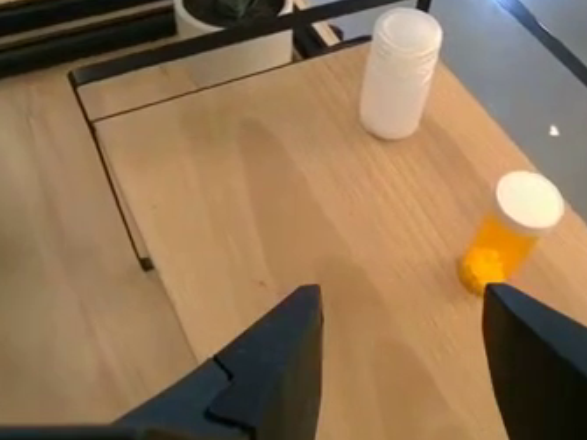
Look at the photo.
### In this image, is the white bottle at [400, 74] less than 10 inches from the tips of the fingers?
yes

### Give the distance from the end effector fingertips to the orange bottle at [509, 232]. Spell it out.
five inches

